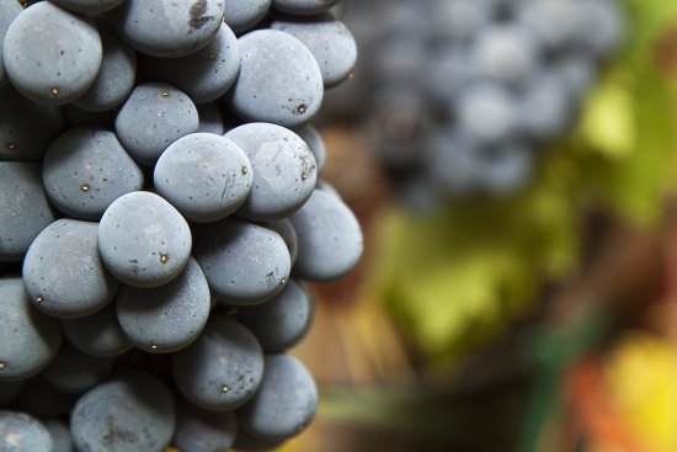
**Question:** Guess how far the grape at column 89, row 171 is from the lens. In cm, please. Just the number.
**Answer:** 20.0

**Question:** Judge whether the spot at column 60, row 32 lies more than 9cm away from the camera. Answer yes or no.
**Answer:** Yes.

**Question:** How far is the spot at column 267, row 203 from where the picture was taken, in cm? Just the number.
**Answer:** 20.3

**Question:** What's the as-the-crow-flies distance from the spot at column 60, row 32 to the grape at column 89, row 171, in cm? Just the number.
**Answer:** 2.1

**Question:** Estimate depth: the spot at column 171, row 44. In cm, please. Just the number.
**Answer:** 19.4

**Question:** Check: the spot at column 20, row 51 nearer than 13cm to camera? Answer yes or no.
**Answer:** No.

